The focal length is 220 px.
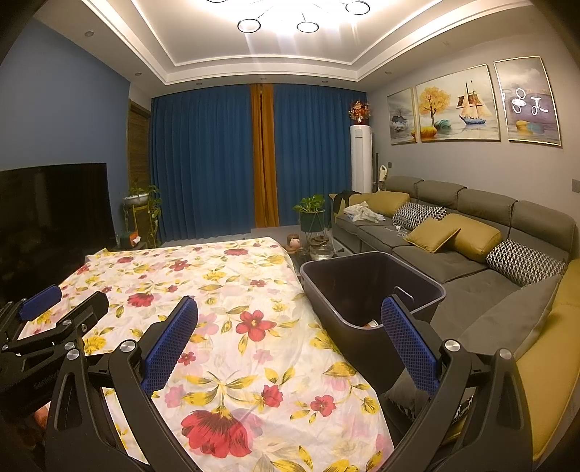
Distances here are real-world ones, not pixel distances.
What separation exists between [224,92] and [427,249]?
349.8cm

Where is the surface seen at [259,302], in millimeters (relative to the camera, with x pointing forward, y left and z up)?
(434, 58, -129)

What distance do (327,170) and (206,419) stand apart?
3.684 metres

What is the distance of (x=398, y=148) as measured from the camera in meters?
2.828

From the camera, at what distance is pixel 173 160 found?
3054 millimetres

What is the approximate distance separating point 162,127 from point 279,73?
79.24 inches

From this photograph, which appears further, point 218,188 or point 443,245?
point 218,188

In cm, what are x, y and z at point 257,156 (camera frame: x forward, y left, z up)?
(330.0, 47.4, 126.1)

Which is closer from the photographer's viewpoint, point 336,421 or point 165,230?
point 336,421

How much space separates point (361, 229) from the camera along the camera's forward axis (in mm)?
2252

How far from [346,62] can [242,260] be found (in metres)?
3.439

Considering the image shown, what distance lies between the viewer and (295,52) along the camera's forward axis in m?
2.308

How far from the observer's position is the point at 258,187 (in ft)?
11.269

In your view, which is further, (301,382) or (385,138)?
(385,138)

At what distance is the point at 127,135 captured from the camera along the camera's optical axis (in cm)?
214.3

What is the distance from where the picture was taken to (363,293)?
0.528 m

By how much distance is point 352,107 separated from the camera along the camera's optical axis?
324.4cm
